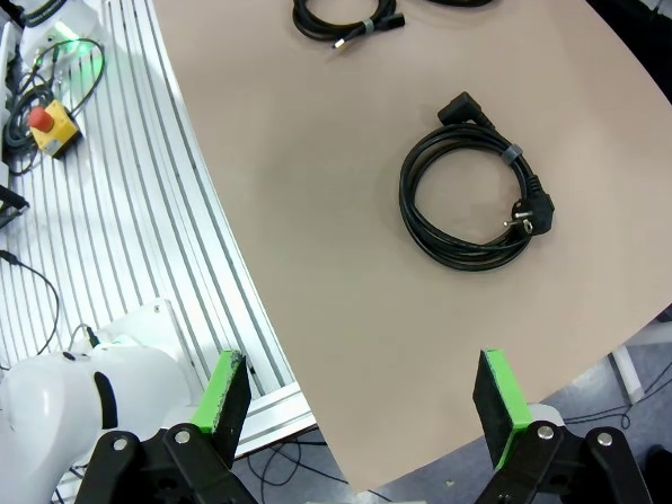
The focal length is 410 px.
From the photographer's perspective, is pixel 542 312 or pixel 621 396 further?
pixel 621 396

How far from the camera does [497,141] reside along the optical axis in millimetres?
387

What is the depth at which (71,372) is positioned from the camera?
0.310 meters

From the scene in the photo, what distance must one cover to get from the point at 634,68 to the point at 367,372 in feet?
1.772

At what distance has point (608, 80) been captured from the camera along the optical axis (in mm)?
417

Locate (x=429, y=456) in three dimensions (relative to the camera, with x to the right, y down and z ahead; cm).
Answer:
(8.6, 18.9, 34.0)

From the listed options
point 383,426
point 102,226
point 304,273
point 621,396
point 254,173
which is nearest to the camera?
point 383,426

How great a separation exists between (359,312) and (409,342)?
0.055 metres

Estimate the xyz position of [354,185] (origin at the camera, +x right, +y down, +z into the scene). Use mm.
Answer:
(19, -67, 407)

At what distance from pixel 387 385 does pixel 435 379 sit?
45mm

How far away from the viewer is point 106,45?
69.6 cm

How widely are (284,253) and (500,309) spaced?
0.706 feet

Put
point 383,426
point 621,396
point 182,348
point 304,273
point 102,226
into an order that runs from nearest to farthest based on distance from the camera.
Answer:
point 383,426 → point 304,273 → point 182,348 → point 102,226 → point 621,396

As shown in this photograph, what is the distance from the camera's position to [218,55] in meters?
0.467

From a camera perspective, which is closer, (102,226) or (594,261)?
(594,261)

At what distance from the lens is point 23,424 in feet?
0.827

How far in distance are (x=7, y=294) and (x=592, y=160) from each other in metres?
0.935

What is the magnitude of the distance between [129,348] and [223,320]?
0.135 metres

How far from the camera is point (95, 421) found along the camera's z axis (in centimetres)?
31.5

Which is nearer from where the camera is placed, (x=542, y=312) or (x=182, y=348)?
(x=542, y=312)

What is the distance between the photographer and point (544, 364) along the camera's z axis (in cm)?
34.9

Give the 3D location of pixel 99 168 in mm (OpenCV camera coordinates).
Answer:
(-408, -146, 616)

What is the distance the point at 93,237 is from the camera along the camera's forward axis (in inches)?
23.02
